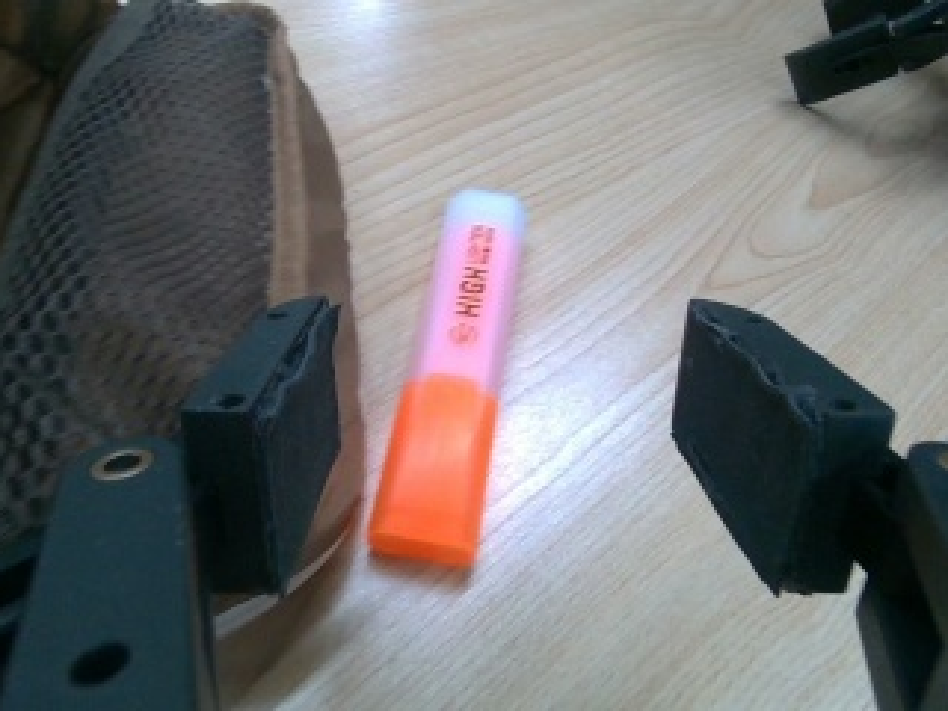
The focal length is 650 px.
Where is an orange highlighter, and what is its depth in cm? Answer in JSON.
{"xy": [431, 496], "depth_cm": 14.1}
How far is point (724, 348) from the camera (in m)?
0.092
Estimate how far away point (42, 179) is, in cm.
15.1
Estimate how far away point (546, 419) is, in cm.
17.2
